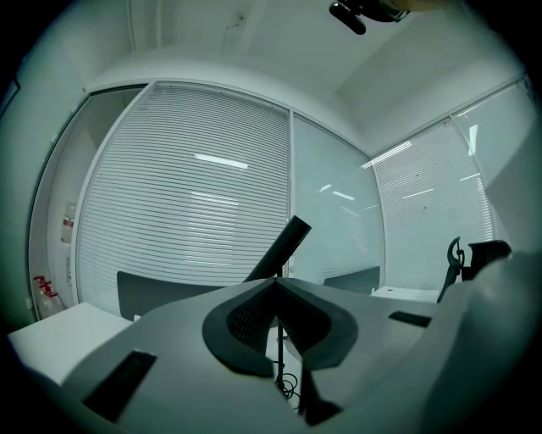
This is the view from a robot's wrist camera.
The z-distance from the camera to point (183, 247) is 50 cm.
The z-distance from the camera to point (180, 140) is 57 cm.
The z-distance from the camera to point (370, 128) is 132 cm.
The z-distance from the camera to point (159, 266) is 44 cm.
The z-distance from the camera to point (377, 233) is 111 cm.
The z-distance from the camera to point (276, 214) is 72 cm.
